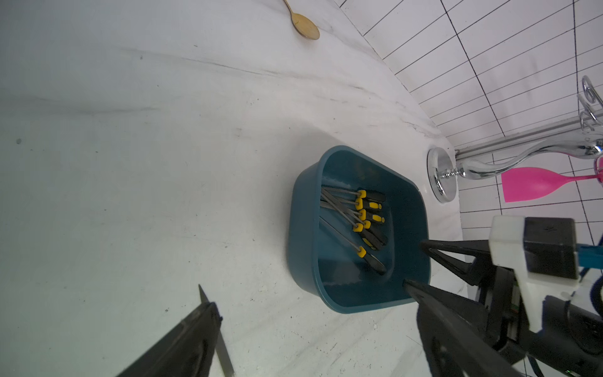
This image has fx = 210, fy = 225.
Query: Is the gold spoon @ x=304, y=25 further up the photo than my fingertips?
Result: yes
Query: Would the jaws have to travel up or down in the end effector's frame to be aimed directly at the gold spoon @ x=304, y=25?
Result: up
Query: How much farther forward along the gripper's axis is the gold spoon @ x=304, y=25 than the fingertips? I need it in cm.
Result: about 33.1 centimeters
